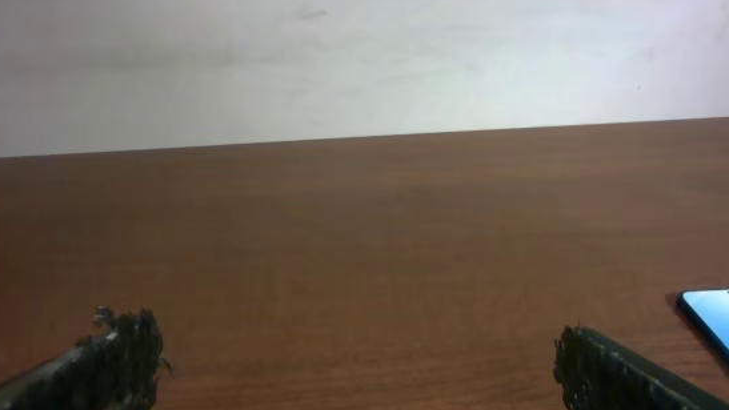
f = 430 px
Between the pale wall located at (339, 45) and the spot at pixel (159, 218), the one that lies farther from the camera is the pale wall located at (339, 45).
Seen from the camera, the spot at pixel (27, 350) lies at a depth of 32.0 cm.
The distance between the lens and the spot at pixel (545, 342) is 30.2 cm.
